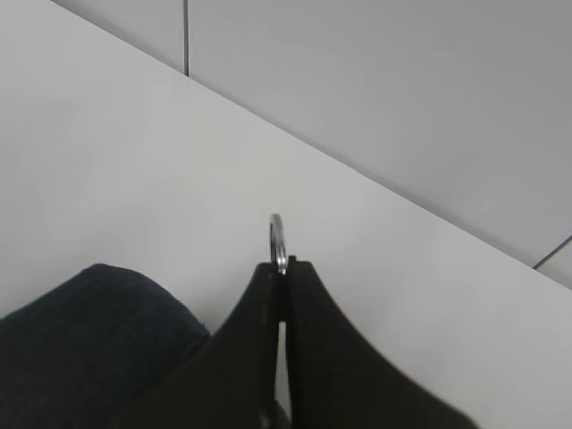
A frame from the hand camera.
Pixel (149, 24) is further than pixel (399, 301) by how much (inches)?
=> about 4.1 inches
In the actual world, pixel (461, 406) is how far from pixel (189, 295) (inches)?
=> about 8.6 inches
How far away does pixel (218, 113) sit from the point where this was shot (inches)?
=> about 18.1 inches
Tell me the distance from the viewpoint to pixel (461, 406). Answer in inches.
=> about 12.7 inches
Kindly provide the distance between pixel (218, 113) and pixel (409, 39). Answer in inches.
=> about 8.4 inches
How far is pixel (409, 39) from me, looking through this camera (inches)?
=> about 12.7 inches
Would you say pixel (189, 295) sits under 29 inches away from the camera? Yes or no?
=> yes
